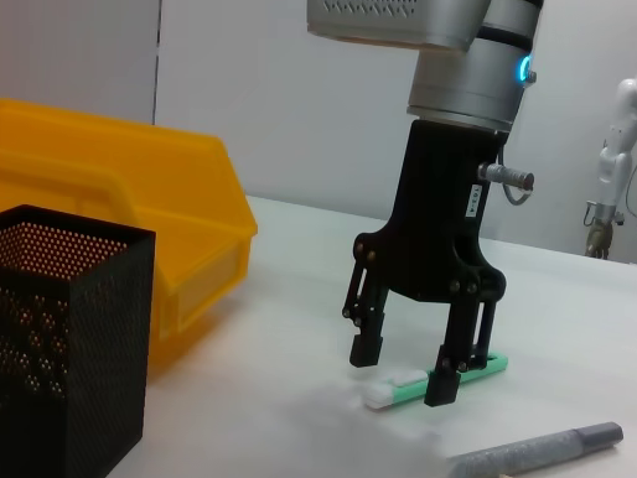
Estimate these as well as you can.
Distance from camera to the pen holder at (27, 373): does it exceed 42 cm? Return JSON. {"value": false}
